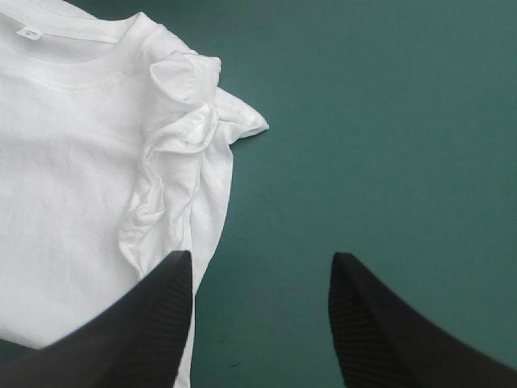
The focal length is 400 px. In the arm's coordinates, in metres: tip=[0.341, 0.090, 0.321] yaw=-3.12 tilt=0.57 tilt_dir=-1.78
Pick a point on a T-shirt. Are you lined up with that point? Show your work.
T-shirt: at (119, 124)
Where the gripper would land: (218, 261)
Error right in the image ~ -0.091 m
Error up in the image ~ 0.118 m
Image right, in the arm's axes = (cos(yaw), sin(yaw)) = (cos(-3.12), sin(-3.12)) = (-1.000, -0.022)
Image up, in the arm's axes = (-sin(yaw), cos(yaw)) = (0.022, -1.000)
Move = error right * image right + error up * image up = -0.091 * (-1.000, -0.022) + 0.118 * (0.022, -1.000) = (0.094, -0.116) m
New position = tip + move = (0.341, 0.090) + (0.094, -0.116) = (0.435, -0.026) m
Distance to move = sqrt(0.094**2 + (-0.116)**2) = 0.149 m
Lined up (within 0.02 m)? 0.149 >= 0.02, so no
